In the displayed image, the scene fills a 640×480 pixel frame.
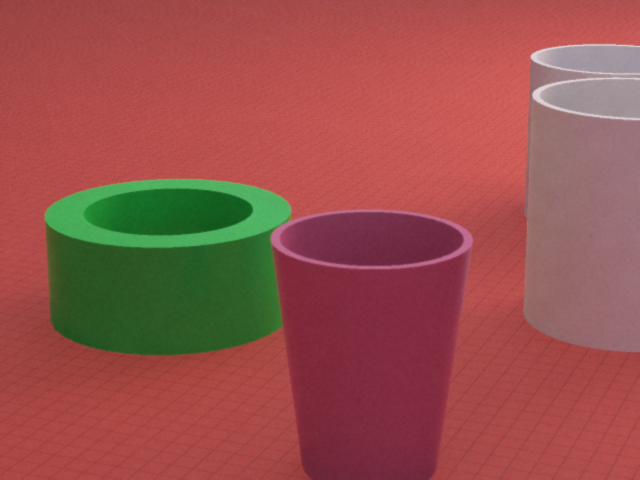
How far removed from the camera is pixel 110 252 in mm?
647

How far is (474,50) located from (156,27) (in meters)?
0.31

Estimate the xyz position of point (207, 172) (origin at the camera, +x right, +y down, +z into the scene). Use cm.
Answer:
(-6.9, -4.1, 94.8)

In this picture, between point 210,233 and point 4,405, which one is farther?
point 210,233

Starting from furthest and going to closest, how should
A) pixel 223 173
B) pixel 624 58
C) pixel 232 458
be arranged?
1. pixel 223 173
2. pixel 624 58
3. pixel 232 458

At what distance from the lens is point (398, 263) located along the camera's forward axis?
0.56m

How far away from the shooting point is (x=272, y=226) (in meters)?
0.67

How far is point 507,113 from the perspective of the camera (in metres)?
1.10

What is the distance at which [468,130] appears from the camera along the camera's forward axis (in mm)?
1054

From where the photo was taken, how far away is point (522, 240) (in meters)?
0.81

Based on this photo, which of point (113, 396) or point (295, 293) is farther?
point (113, 396)

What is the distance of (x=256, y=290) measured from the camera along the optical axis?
0.67 metres

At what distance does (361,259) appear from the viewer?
1.848 feet

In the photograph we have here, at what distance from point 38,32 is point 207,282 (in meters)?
0.84

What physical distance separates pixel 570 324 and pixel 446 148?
35.3cm

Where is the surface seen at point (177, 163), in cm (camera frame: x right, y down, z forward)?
(-8.9, -4.8, 96.9)

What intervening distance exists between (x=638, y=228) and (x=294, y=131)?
0.44 metres
